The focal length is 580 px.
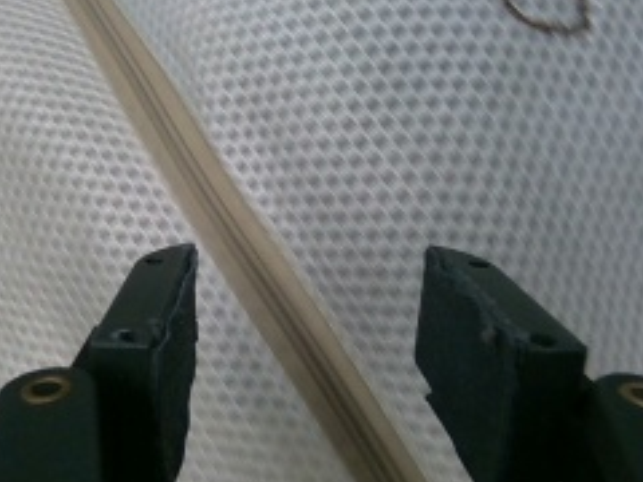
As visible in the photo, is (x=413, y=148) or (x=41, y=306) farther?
(x=413, y=148)

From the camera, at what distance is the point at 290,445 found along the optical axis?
10.9 centimetres

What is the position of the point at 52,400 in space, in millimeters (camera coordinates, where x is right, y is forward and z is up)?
(-30, 62, -18)

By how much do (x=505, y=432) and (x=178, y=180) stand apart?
0.388 ft

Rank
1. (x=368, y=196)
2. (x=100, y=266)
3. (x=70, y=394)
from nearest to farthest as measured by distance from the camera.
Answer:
(x=70, y=394) < (x=100, y=266) < (x=368, y=196)

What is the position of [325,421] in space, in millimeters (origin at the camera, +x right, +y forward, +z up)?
(1, 110, -34)

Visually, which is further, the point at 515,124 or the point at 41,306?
the point at 515,124

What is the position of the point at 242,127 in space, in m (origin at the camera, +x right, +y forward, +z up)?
(-0.024, 0.173, 0.034)

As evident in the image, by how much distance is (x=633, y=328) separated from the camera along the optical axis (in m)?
0.182

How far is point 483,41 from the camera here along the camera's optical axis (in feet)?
0.561

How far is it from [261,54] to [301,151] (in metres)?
0.033

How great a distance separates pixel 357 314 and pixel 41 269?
7.8cm

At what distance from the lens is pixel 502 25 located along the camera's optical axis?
0.564ft

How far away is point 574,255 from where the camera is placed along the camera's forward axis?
17.9cm

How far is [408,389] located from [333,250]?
0.055m

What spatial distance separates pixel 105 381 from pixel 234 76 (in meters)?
0.126

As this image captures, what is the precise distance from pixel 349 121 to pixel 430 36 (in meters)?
0.033

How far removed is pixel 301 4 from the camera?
17.8cm

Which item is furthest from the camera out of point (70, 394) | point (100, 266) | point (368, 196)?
point (368, 196)

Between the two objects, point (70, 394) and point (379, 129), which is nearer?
point (70, 394)

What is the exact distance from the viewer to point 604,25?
17.5 centimetres

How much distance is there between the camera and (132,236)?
117 mm

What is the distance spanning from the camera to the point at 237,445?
110 mm
